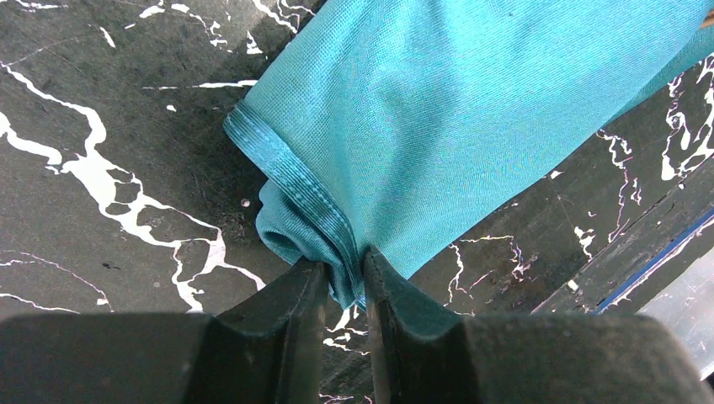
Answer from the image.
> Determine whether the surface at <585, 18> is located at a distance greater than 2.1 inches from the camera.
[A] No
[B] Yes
B
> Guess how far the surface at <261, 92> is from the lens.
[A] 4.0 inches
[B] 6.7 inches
A
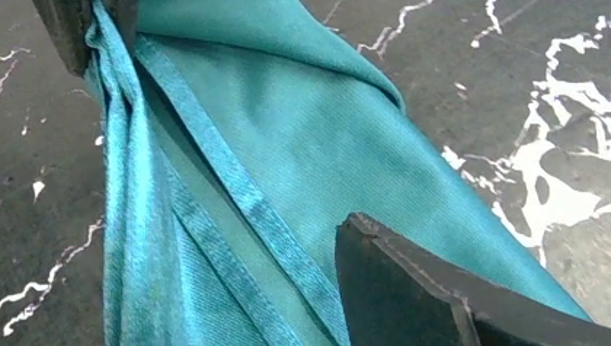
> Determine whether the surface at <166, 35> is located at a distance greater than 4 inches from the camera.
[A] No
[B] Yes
B
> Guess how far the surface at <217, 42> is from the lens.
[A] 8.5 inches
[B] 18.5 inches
A
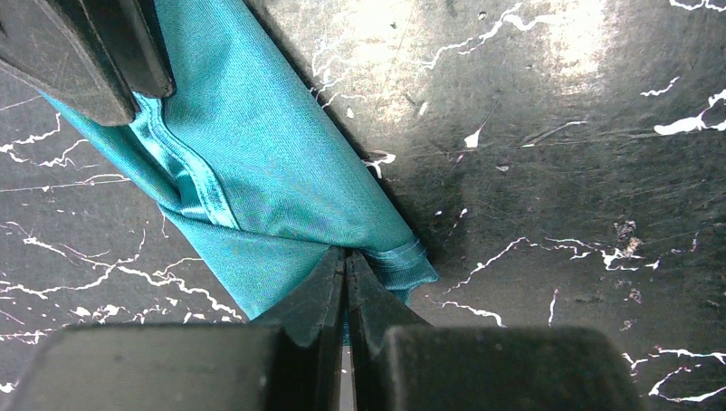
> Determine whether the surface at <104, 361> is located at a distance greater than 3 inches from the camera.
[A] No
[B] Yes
A
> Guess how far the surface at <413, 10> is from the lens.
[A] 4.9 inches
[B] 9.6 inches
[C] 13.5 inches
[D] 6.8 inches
A
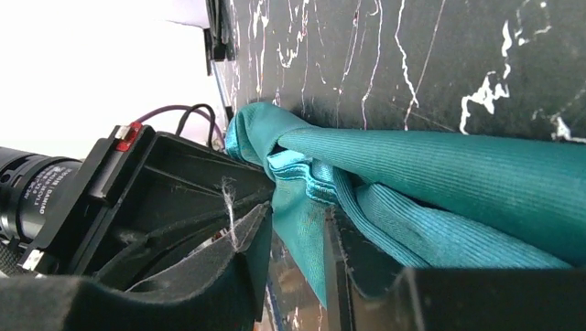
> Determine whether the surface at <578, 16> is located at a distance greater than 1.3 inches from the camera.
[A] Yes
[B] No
A
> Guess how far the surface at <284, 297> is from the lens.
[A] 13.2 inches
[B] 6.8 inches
A
